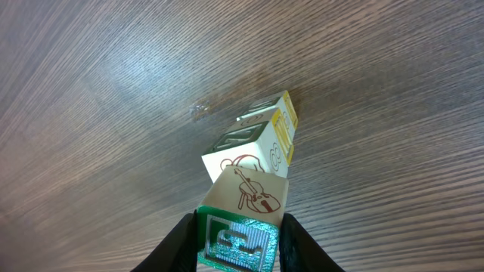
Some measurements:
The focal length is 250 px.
Calculate the gripper-frame translation, excluding approach, that aligns the gripper with the brown violin drawing. Answer in a sentence.
Translate 0.9 centimeters to the right and 0.9 centimeters up.

In the camera's picture, would you move the gripper up or down to point at the pale wooden cube at <254, 146>? Answer in a sentence.
The answer is up.

Forward gap along the gripper's pointing direction between gripper tips and the pale wooden cube at <254, 146>? Tell me briefly.
Approx. 2.3 centimeters.

Compute the lateral displacement of the pale wooden cube at <254, 146> from the center of the fingertips. Tell me briefly.
0.6 centimeters to the right, roughly.

